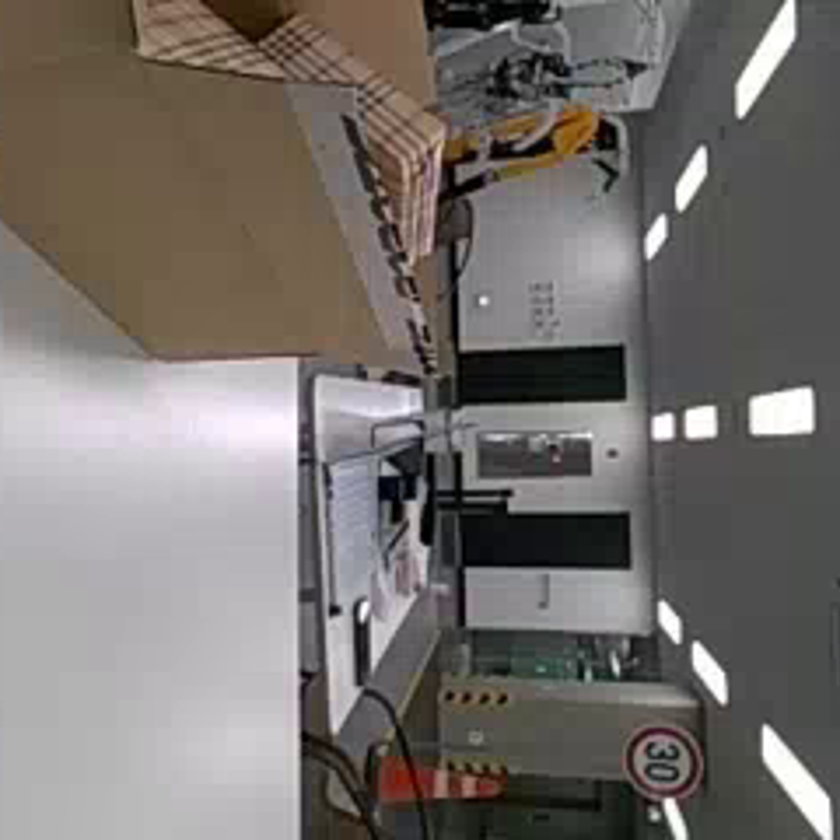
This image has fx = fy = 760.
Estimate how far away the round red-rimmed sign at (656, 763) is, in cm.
442.5
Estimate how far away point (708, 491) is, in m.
7.026
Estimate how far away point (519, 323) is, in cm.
1032.1
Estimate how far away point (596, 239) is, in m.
10.030
